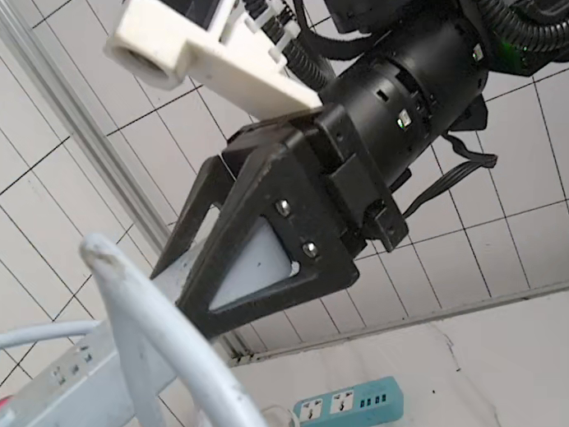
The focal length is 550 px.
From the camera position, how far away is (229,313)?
0.231 metres

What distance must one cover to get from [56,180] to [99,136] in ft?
0.318

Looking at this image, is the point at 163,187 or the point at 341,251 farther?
the point at 163,187

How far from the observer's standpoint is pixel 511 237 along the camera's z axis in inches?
30.65

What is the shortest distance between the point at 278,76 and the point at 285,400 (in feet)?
2.150

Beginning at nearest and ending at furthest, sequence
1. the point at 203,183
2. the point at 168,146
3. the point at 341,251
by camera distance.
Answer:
the point at 341,251 < the point at 203,183 < the point at 168,146

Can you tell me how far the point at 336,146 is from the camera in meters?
0.230

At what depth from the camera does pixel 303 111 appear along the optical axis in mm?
250

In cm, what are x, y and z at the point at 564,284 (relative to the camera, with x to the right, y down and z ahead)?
(40.7, 9.9, 78.8)

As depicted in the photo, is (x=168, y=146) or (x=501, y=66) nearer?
(x=501, y=66)

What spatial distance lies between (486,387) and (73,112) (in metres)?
0.673

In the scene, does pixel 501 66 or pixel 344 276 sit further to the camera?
pixel 501 66

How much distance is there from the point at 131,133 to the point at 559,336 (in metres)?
0.644

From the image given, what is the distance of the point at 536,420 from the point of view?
23.21 inches

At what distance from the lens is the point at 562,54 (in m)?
0.284

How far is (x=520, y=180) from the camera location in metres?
0.733

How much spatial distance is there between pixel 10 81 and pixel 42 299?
279mm

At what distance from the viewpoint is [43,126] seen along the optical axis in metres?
0.810

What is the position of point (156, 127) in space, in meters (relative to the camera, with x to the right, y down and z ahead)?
(-0.182, -0.111, 0.830)

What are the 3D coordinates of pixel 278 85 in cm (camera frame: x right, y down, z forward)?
(-0.2, -4.9, 24.4)

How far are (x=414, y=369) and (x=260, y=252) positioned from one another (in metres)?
0.568

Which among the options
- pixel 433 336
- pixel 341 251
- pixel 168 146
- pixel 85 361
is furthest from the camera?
pixel 168 146

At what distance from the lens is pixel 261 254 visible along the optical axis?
0.781ft
